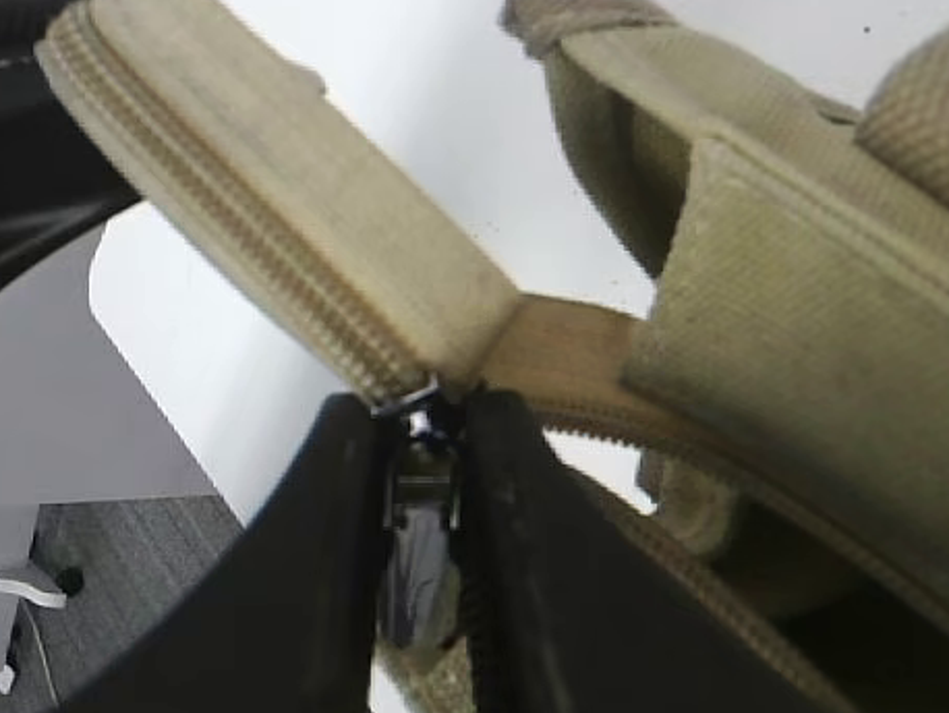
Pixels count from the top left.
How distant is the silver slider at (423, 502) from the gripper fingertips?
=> 17 millimeters.
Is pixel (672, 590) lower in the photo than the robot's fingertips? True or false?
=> True.
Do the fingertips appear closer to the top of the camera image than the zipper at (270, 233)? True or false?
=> False.
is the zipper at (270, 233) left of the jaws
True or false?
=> True.
